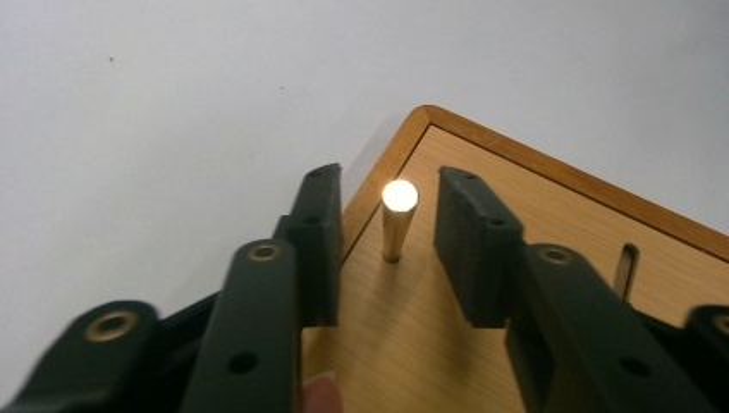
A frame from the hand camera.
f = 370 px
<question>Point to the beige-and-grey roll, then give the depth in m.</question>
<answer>Not visible</answer>
<question>Length of the straight line joining the spot at pixel 286,250 and the spot at pixel 239,271?</question>
<answer>About 0.010m</answer>
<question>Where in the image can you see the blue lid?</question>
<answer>Blue lid not visible</answer>
<question>Tell me how far it is between the spot at pixel 222,229 and the spot at pixel 318,217.</question>
<answer>About 0.074m</answer>
<question>Checking: how far is the board at 557,217 from my camera right now?</question>
<answer>About 0.124m</answer>
